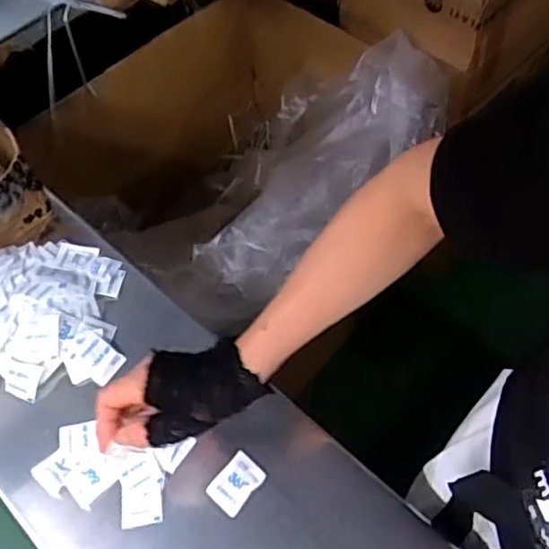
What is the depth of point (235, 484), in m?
0.545
